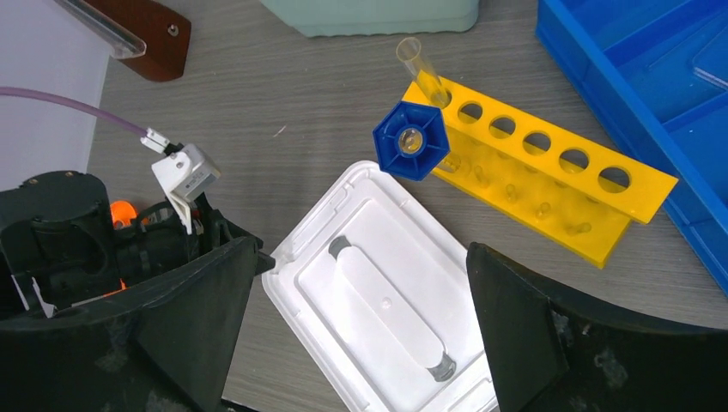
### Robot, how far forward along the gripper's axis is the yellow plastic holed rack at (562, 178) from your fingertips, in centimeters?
12.5 cm more.

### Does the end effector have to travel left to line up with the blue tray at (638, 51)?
no

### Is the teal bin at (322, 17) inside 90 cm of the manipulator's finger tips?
yes

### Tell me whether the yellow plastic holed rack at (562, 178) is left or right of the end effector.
It's right for the yellow plastic holed rack at (562, 178).

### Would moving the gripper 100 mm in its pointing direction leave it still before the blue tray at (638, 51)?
yes

